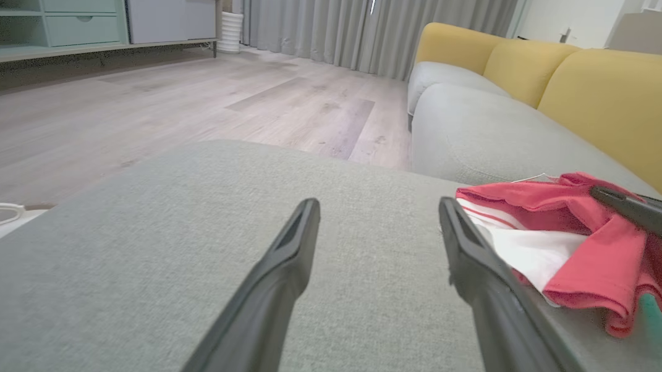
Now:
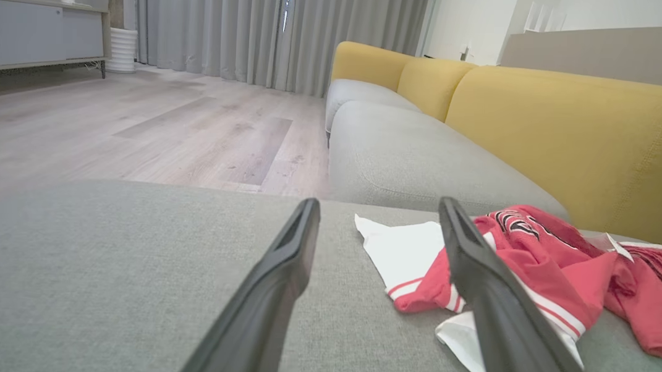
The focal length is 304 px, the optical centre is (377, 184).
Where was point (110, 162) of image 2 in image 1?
[223, 131]
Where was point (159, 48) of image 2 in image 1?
[260, 31]
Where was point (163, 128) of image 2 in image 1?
[264, 104]
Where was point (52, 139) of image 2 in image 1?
[178, 109]
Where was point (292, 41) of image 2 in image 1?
[378, 23]
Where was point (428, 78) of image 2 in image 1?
[521, 61]
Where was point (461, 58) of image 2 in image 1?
[561, 40]
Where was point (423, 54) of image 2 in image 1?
[516, 35]
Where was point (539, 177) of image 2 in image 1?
[650, 176]
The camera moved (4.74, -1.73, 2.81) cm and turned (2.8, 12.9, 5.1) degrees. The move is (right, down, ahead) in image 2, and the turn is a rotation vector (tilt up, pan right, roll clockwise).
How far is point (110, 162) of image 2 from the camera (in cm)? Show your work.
Same point in image 1: (223, 131)
Lens distortion: too large to triangulate
Depth by eye ≈ 111.8 cm
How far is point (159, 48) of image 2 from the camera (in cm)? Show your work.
Same point in image 1: (260, 31)
Lens distortion: small
Corrected for the turn = (260, 31) rotated by (-2.8, -12.9, -5.1) degrees = (162, 46)
Disparity in x = 162 - 159 = 3 px, too small to triangulate
Depth by eye ≈ 308.3 cm
